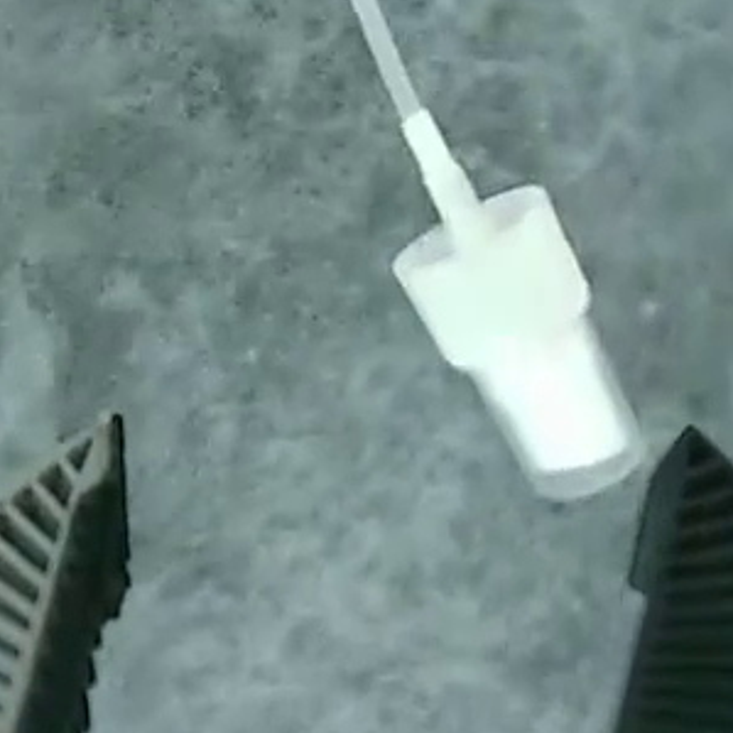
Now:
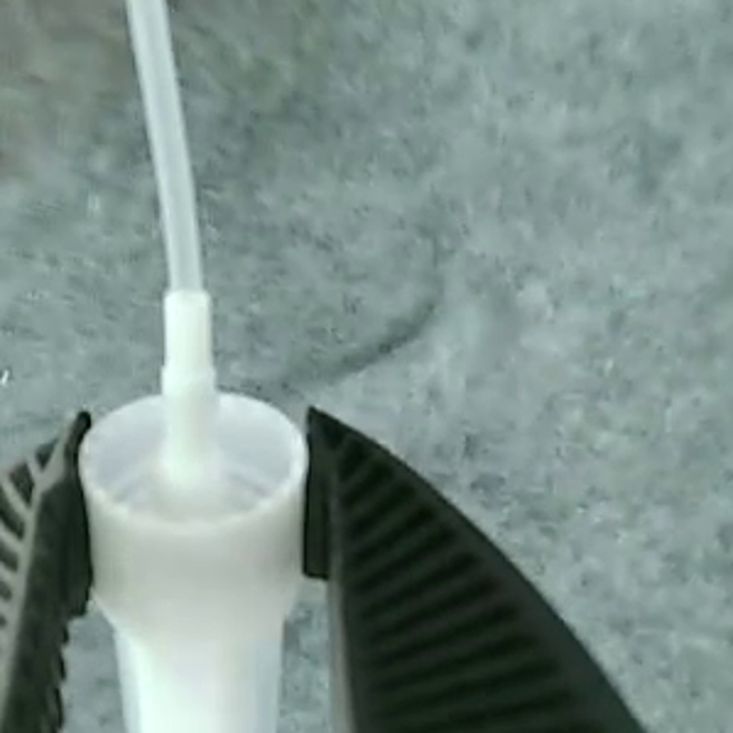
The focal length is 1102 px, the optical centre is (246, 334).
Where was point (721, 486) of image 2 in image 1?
[418, 474]
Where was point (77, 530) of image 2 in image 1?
on the gripper
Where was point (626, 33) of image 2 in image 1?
out of view
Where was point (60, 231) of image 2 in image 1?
out of view
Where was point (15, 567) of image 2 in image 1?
on the gripper
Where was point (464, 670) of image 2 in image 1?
on the gripper
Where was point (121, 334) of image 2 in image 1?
out of view
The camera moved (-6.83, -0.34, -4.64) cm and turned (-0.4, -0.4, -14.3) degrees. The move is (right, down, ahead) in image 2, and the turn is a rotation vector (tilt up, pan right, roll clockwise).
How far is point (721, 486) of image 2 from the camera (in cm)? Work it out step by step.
Match in image 1: (418, 474)
Lens distortion: small
Without the rotation = (418, 474) rotated by (0.4, 0.4, 14.3) degrees = (387, 505)
Shift in x = 387 - 721 = -334 px
Pixels from centre = 387 - 246 = 141 px
Depth = (focal length * move right - pixels from centre * move ahead) / shift = (1102 * (-6.83) - 141 * (-4.64)) / (-334) = (-7526.66 - (-654.24)) / (-334) = -6872.42 / (-334) = 20.6 cm
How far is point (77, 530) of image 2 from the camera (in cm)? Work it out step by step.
Match in image 1: it moves with the camera, so can't triangulate
Depth ≈ 12.1 cm
